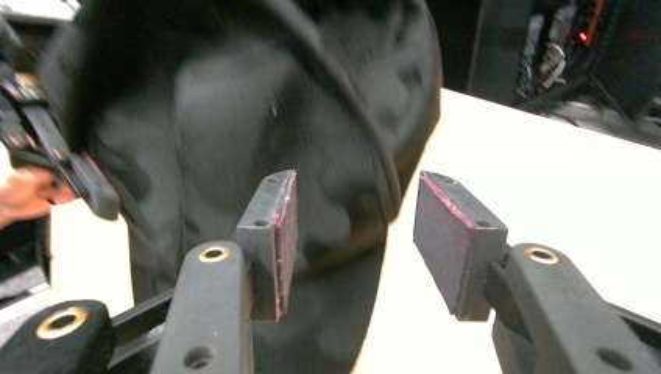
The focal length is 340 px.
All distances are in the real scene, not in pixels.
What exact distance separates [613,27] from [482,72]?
2.182 feet

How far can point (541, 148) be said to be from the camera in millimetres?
412

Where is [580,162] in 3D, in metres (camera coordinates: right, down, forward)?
(0.284, -0.027, 0.381)

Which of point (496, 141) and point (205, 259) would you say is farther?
point (496, 141)

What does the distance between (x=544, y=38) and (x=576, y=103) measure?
1.230 ft

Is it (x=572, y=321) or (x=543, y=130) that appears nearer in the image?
(x=572, y=321)

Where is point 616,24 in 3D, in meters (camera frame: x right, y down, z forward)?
(1.238, -0.703, 1.456)

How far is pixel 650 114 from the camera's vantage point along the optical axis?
1.44m

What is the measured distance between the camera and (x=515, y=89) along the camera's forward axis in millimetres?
1482

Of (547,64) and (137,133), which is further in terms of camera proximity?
(547,64)

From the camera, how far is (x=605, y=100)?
1.56 metres

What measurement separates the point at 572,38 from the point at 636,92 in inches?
14.57

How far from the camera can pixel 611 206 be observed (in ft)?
1.06

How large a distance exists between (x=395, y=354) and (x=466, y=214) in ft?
0.67

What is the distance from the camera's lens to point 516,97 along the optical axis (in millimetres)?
1532

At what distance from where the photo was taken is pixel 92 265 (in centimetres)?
36.2

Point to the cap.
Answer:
(258, 133)

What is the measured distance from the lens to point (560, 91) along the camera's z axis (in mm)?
1587
